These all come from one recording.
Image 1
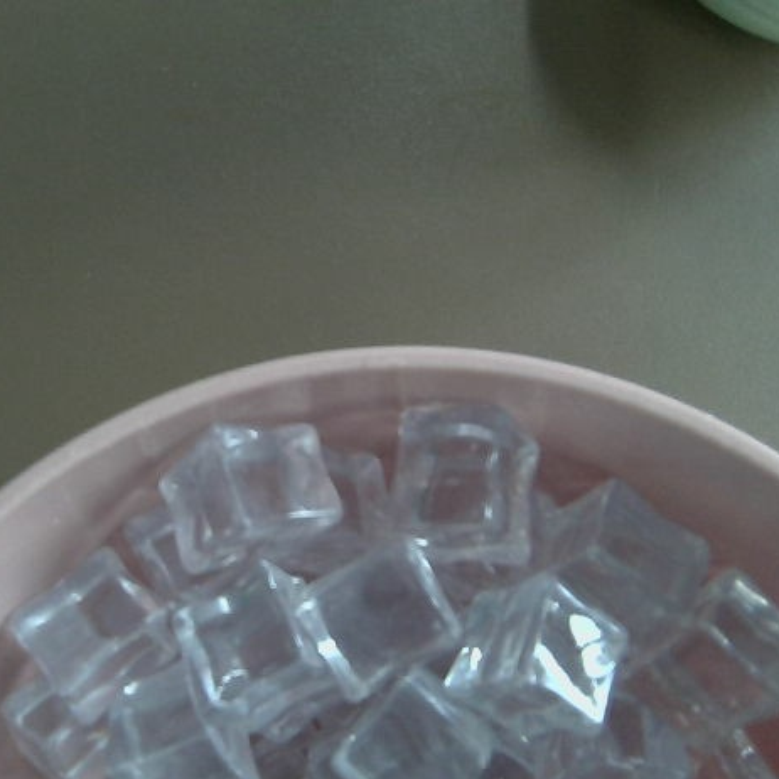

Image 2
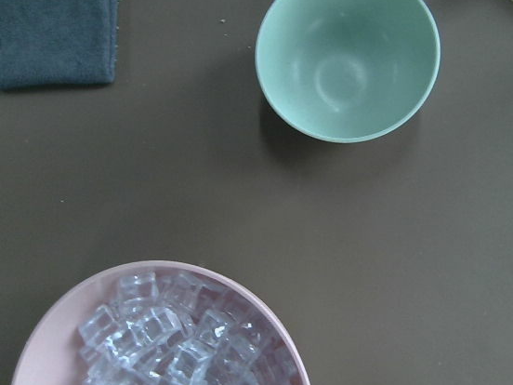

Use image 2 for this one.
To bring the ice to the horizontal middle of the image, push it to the right.
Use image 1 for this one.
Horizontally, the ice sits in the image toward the left.
